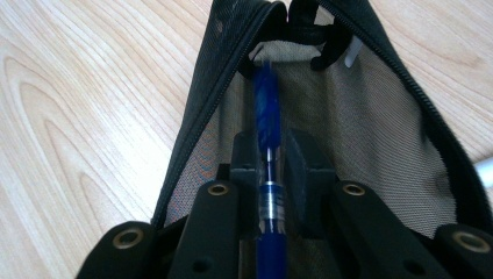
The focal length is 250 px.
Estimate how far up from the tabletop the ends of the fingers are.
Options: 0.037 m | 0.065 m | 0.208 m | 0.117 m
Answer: 0.037 m
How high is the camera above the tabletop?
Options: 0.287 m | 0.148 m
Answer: 0.148 m
